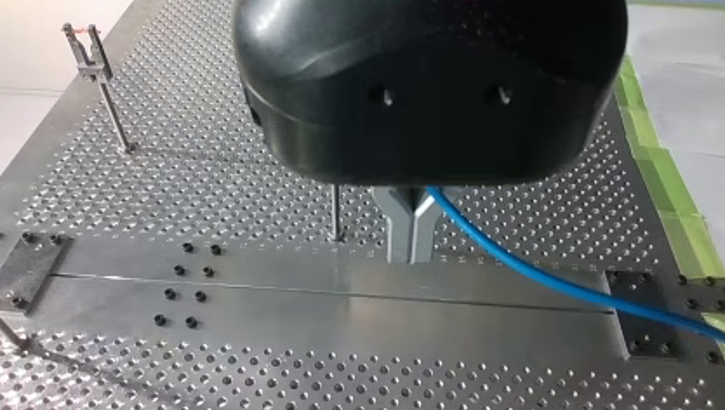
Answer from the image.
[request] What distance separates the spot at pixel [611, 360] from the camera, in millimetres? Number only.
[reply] 496
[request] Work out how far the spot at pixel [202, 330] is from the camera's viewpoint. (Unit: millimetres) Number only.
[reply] 508
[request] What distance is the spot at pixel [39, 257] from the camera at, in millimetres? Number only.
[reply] 558
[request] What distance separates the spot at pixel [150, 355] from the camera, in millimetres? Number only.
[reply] 489
